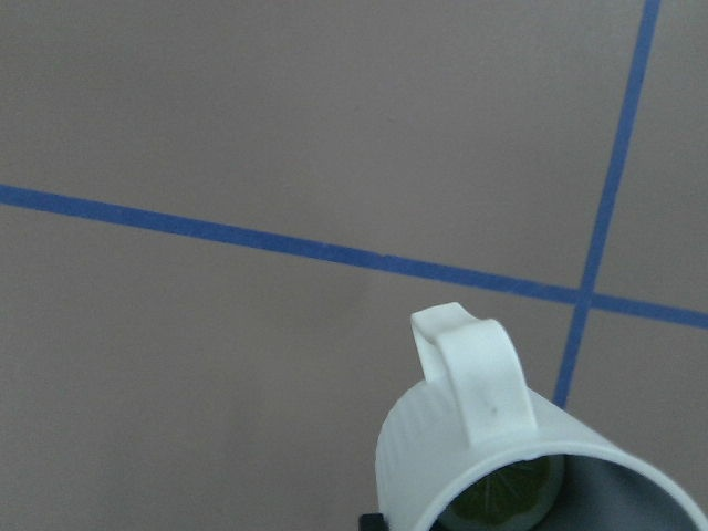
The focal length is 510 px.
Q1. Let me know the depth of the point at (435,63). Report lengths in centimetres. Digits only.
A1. 29.3

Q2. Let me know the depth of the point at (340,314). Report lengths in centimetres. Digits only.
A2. 29.9

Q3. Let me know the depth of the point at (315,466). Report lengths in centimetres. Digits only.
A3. 30.6

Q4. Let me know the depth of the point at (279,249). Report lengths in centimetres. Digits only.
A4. 29.1

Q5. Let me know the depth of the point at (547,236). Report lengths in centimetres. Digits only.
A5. 31.3

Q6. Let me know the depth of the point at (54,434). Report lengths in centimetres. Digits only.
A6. 28.4

